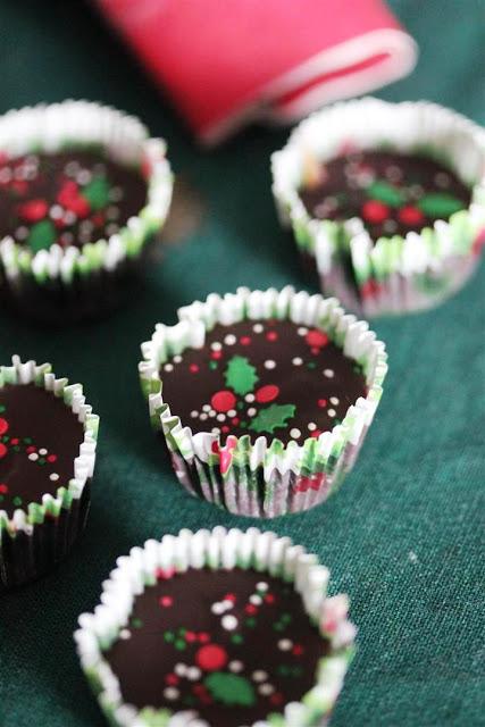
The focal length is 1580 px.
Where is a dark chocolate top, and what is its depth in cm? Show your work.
Position in the image: (262, 382)
Opposite edges: (165, 382), (362, 382)
Span in pixels = 362 - 165 = 197 px
Real span ≈ 3.4 cm
Depth = focal length · real span / span in pixels = 1580 · 3.4 / 197 = 27.3 cm
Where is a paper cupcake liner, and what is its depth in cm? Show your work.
Position in the image: (264, 459)
Opposite edges: (248, 514), (284, 289)
Span in pixels = √((284 - 248)² + (514 - 289)²) = 228 px
Real span ≈ 3.8 cm
Depth = focal length · real span / span in pixels = 1580 · 3.8 / 228 = 26.3 cm
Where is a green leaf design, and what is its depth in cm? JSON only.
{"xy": [231, 688], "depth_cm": 23.2}
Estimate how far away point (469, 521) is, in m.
0.266
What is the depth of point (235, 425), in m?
0.261
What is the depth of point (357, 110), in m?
0.310
